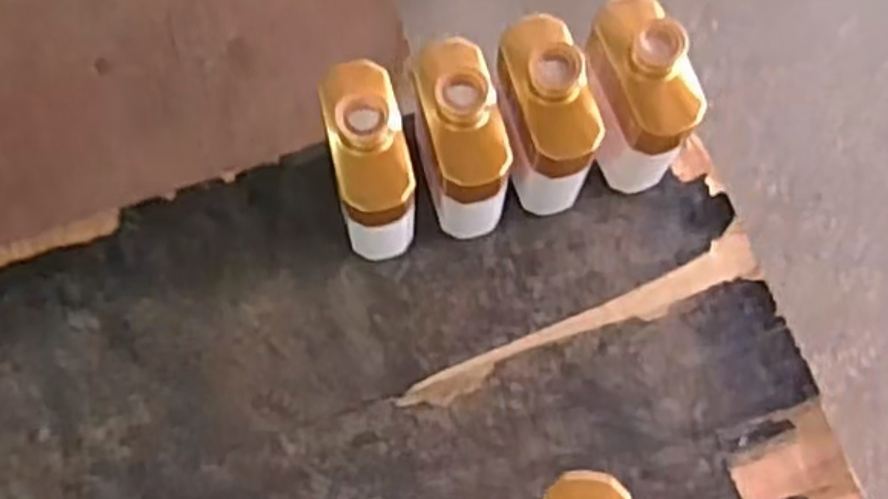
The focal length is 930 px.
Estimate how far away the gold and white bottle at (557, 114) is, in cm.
71.9
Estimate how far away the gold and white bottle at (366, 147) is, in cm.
71.0
